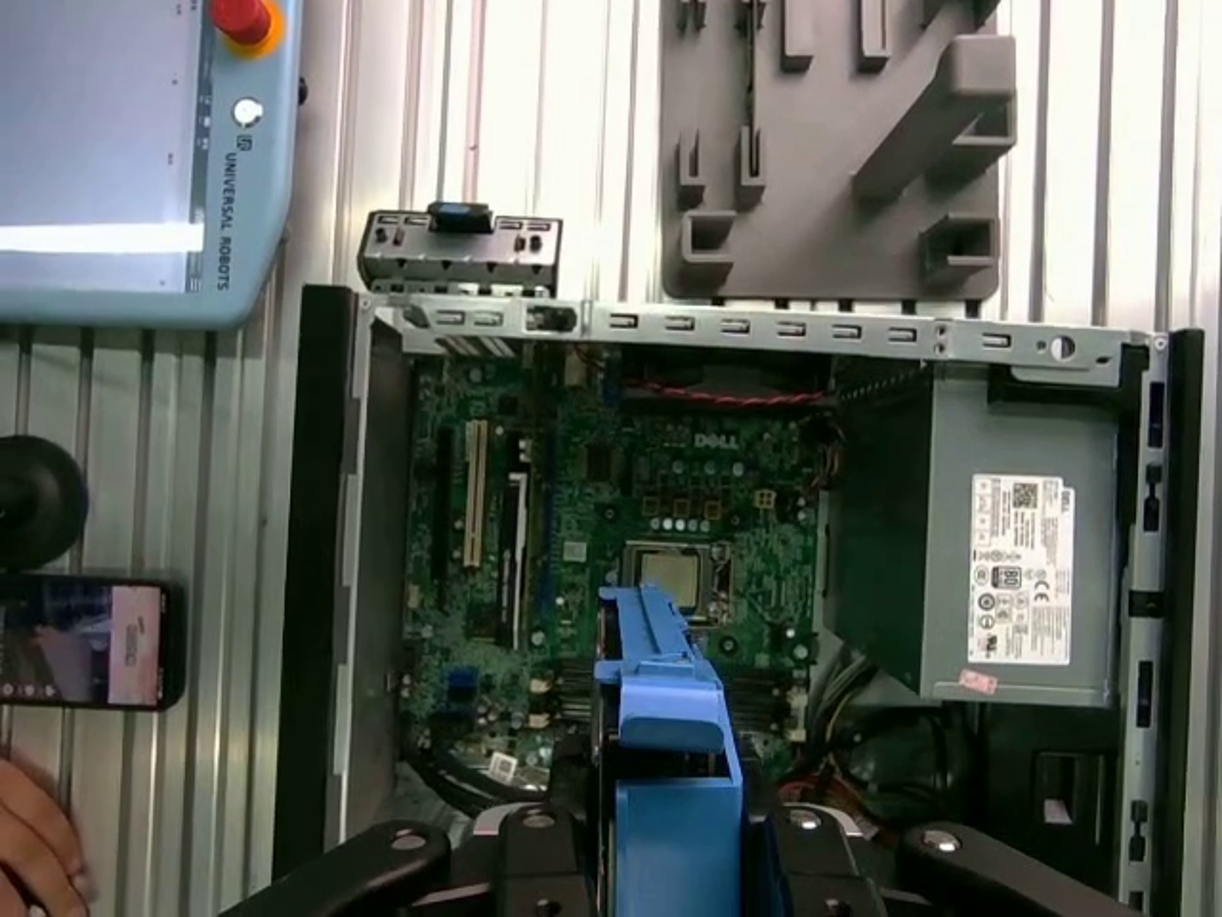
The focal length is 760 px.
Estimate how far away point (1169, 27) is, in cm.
47.2
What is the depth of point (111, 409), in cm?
47.2
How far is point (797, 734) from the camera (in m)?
0.432
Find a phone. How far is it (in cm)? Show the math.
Pixel: (86, 640)
Opposite edges: (92, 577), (92, 707)
Span in the image = 707 − 577 = 130 px
Real span ≈ 7.9 cm
Depth = focal length × real span / span in the image = 760 × 7.9 / 130 = 46.2 cm
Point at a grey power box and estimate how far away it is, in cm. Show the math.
Pixel: (974, 568)
Opposite edges: (965, 698), (987, 376)
Span in the image = √((987 − 965)² + (698 − 376)²) = 323 px
Real span ≈ 13.3 cm
Depth = focal length × real span / span in the image = 760 × 13.3 / 323 = 31.3 cm
